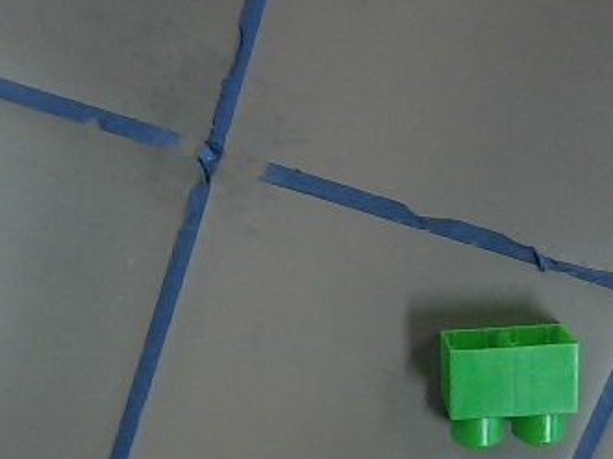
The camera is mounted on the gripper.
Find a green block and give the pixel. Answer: [510, 384]
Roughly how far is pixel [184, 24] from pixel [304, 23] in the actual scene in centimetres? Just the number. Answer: 5.8
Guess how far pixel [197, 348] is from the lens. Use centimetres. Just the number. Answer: 45.4
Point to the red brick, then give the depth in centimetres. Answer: Not in the image.
